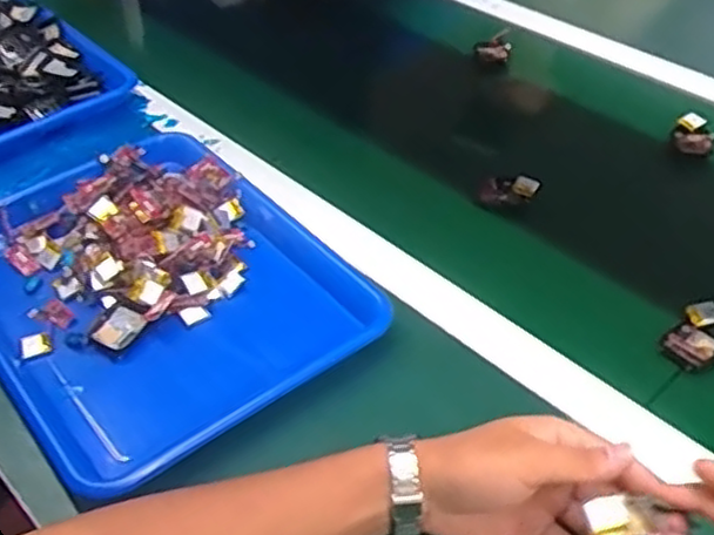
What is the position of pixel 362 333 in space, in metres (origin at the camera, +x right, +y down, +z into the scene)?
(0.004, 0.046, 0.564)

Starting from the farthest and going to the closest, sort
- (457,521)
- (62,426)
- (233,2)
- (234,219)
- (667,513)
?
(233,2) > (234,219) > (62,426) > (457,521) > (667,513)

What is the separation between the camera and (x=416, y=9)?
1047mm

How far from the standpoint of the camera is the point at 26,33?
894 mm

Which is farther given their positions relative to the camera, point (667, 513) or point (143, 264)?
point (143, 264)

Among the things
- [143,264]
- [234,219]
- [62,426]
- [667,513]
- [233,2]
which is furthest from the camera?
[233,2]

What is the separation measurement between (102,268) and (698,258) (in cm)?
61.4

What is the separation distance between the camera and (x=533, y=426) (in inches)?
17.61

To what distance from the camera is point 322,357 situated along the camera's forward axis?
55.3 centimetres

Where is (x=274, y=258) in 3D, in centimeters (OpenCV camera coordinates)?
(-6.7, -0.7, 66.3)

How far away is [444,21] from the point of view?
104.1 centimetres

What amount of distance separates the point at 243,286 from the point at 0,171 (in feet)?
0.930

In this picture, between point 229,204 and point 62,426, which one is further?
point 229,204

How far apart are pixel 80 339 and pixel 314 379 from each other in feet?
0.602

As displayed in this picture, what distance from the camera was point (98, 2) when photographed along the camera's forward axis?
46.99 inches

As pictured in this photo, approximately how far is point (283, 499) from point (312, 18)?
0.838 meters

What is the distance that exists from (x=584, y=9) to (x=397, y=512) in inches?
35.45

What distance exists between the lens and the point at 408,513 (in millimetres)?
444

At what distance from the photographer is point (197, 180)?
694 mm

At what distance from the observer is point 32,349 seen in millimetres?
594

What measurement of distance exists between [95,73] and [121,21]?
0.430 metres

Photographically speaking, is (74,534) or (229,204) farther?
(229,204)

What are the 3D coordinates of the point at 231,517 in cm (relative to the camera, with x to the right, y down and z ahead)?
(-6.7, 13.4, 43.7)
